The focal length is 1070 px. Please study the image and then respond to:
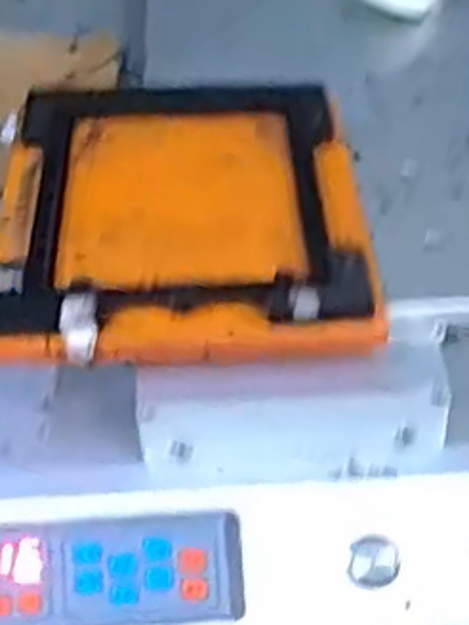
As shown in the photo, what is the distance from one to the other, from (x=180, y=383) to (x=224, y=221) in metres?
0.094

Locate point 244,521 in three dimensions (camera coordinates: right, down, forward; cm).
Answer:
(0.4, 8.0, 40.5)

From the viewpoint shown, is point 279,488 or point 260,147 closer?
point 279,488

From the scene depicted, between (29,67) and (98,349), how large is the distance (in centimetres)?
32.2

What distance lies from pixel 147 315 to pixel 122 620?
11.5cm

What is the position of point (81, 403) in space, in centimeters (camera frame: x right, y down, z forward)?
(-6.3, 3.8, 45.2)

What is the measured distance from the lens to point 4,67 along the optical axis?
2.227 feet

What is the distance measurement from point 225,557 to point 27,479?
3.29 inches

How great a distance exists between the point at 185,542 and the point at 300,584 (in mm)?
47

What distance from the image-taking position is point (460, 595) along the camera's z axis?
397 mm

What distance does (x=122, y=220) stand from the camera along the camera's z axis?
1.556ft

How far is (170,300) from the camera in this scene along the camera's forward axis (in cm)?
41.2

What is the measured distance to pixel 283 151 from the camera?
0.518 meters

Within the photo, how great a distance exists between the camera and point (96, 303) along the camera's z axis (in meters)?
0.407

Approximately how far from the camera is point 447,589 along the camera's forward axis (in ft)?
1.305

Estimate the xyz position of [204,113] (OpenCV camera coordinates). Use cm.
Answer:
(-1.3, -9.7, 55.4)

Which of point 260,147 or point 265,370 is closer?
point 265,370

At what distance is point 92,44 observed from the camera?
2.321 feet

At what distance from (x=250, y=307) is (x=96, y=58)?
1.077 feet

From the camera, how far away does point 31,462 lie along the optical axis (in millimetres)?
427
